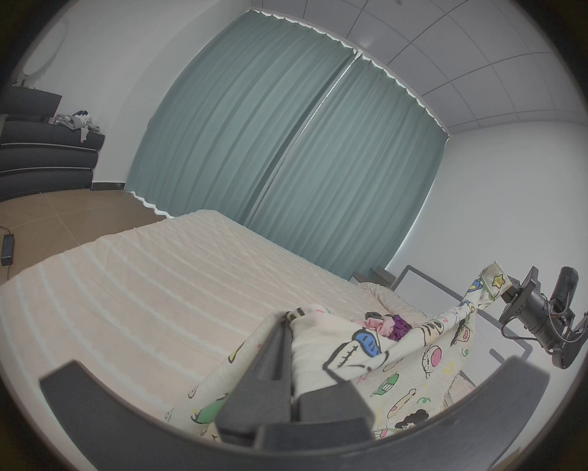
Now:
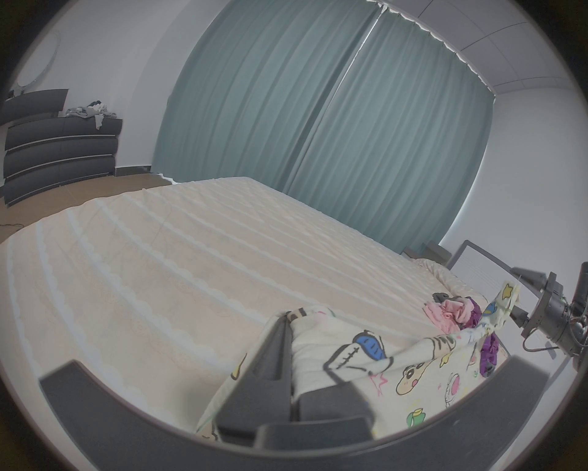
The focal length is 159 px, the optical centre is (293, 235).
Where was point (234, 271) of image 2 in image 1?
[206, 296]
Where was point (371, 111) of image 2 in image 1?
[327, 156]
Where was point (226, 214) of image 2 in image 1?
[198, 254]
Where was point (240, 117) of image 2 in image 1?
[212, 150]
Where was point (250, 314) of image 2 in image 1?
[215, 320]
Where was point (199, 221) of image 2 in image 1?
[181, 261]
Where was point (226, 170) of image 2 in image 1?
[195, 198]
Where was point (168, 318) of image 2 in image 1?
[174, 321]
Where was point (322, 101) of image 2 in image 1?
[285, 144]
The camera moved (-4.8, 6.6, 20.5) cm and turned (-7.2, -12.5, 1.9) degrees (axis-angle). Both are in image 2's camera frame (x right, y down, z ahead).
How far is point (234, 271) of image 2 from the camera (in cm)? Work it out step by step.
Same point in image 1: (206, 296)
Lens distortion: too large to triangulate
Depth by eye ≈ 25.4 cm
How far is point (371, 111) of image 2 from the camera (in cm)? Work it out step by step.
Same point in image 1: (327, 156)
Lens distortion: too large to triangulate
Depth by eye ≈ 103.9 cm
